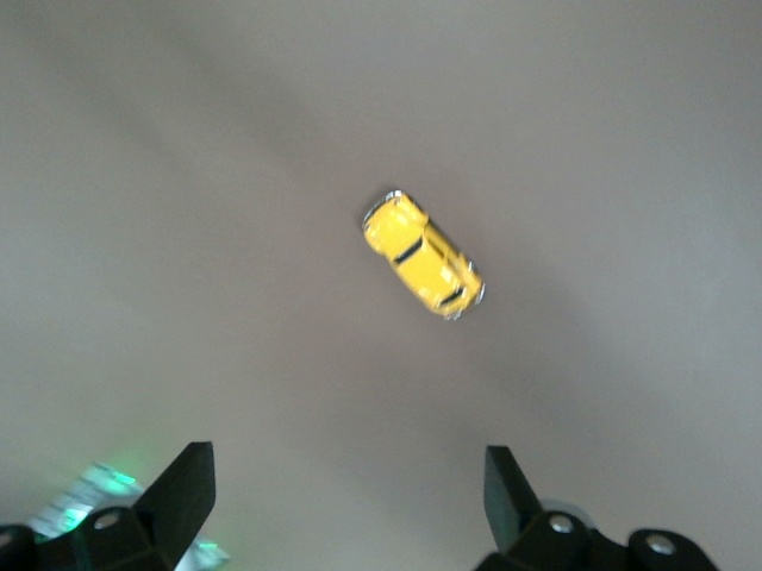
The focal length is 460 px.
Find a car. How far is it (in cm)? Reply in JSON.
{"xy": [437, 273], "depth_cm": 34.5}
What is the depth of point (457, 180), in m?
0.35
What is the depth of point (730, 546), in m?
0.44
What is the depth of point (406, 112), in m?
0.34
